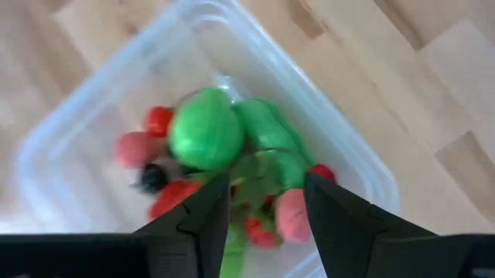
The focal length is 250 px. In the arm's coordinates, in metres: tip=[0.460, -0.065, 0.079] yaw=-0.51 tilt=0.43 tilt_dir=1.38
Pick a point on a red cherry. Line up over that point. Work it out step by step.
Red cherry: at (160, 114)
Where the gripper would land: (277, 175)
Error right in the image ≈ -0.079 m
Error up in the image ≈ 0.043 m
Image right, in the arm's axes = (cos(yaw), sin(yaw)) = (cos(-0.51), sin(-0.51)) = (0.873, -0.488)
Image up, in the arm's axes = (-sin(yaw), cos(yaw)) = (0.488, 0.873)
Move = error right × image right + error up × image up = -0.079 × (0.873, -0.488) + 0.043 × (0.488, 0.873) = (-0.048, 0.076) m
New position = tip + move = (0.460, -0.065) + (-0.048, 0.076) = (0.412, 0.011) m
Length of the move = √((-0.048)² + 0.076²) = 0.090 m
Lined up already (within 0.02 m)? 0.090 ≥ 0.02, so no
